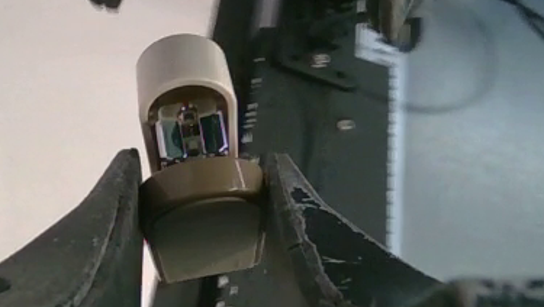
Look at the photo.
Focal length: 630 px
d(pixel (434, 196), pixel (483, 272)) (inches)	2.6
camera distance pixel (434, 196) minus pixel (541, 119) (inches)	-3.6
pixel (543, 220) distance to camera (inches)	21.3
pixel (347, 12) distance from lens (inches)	20.2
